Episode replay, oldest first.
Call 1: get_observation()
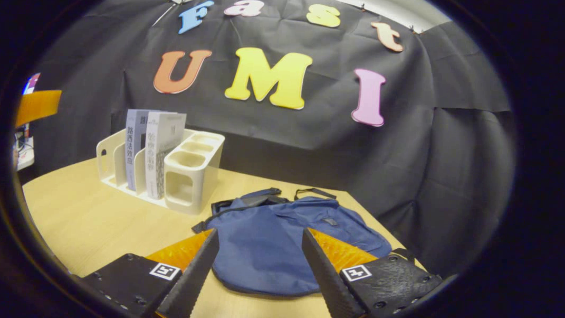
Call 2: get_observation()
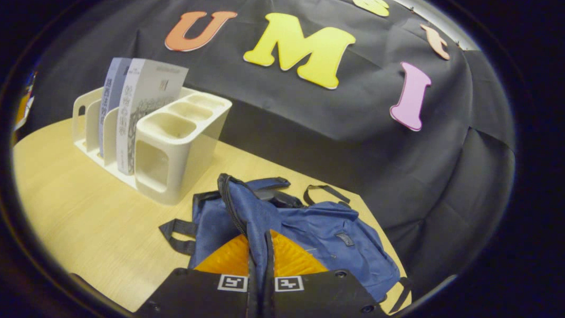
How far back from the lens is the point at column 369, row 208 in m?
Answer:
approx. 0.701 m
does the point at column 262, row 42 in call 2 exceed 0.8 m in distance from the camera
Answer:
no
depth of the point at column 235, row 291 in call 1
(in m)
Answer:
approx. 0.185 m
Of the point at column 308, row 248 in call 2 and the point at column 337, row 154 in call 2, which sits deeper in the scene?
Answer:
the point at column 337, row 154 in call 2
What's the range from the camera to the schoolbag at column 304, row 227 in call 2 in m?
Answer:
approx. 0.279 m
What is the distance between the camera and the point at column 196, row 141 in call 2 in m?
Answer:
approx. 0.241 m
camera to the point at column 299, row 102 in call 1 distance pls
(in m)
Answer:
approx. 0.720 m
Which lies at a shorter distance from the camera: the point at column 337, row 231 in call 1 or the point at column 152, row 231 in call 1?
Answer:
the point at column 152, row 231 in call 1
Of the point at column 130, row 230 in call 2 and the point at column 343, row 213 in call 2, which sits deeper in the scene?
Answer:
the point at column 343, row 213 in call 2
